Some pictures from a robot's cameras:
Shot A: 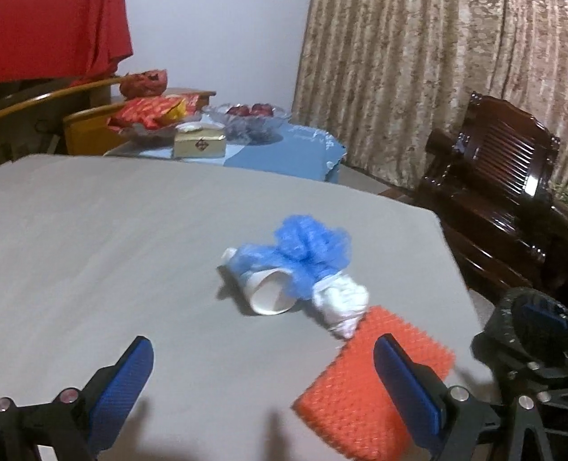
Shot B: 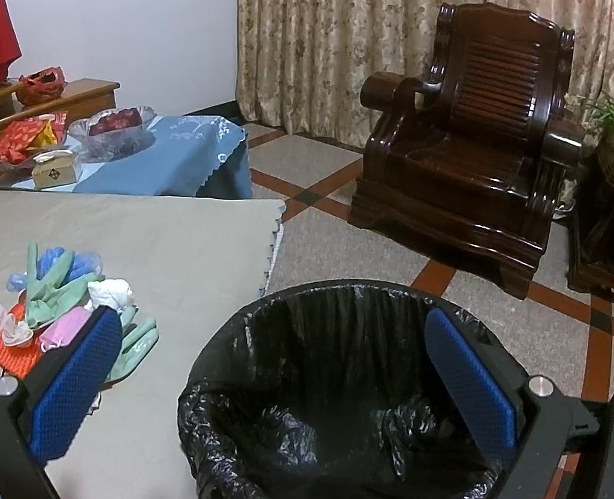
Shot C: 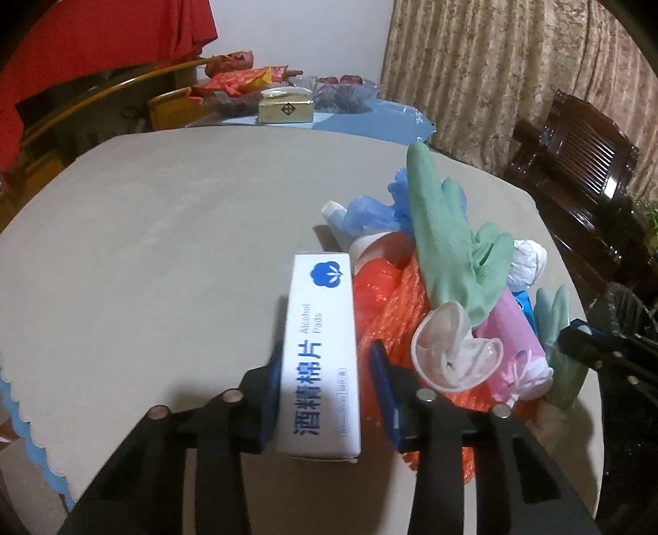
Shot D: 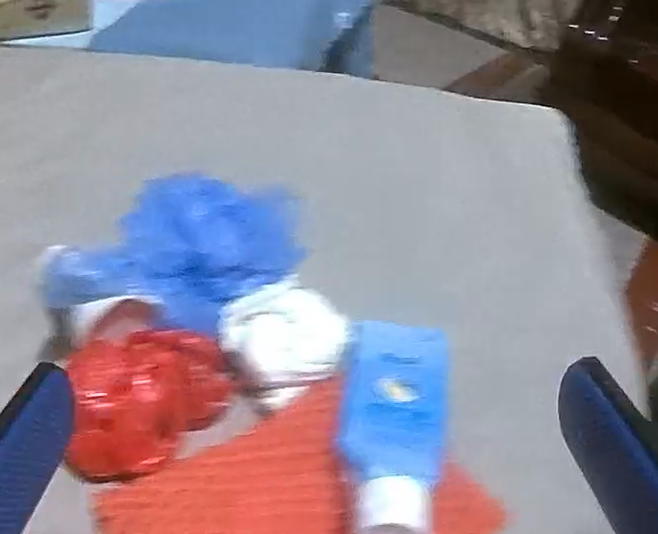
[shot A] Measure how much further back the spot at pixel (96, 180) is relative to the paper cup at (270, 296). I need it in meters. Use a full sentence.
From the camera, the spot at pixel (96, 180) is more distant than the paper cup at (270, 296) by 0.215 meters.

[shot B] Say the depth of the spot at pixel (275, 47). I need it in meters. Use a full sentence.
From the lens, the spot at pixel (275, 47) is about 2.245 meters away.

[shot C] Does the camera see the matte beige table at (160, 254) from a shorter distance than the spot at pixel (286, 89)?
yes

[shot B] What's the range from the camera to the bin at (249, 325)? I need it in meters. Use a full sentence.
Looking through the camera, the bin at (249, 325) is about 0.409 meters away.

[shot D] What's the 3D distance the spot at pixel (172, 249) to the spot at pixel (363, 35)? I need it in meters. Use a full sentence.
The spot at pixel (172, 249) and the spot at pixel (363, 35) sit about 0.927 meters from each other.

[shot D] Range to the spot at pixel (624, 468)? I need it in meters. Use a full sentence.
The image puts the spot at pixel (624, 468) at a depth of 0.085 meters.

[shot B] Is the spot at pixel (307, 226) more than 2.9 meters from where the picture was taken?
no

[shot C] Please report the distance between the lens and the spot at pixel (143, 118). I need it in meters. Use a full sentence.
The spot at pixel (143, 118) appears at a camera distance of 0.912 meters.

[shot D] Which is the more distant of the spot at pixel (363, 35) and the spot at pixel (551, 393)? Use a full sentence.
Depth comparison of the spot at pixel (363, 35) and the spot at pixel (551, 393): the farther is the spot at pixel (363, 35).

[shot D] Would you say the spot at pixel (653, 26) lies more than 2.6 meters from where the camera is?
no

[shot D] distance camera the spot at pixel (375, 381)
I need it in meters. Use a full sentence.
The camera is separated from the spot at pixel (375, 381) by 0.278 meters.

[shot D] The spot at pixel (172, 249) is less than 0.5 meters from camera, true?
yes

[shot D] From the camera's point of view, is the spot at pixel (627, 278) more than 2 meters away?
no

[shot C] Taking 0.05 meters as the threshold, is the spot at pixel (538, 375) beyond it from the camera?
yes

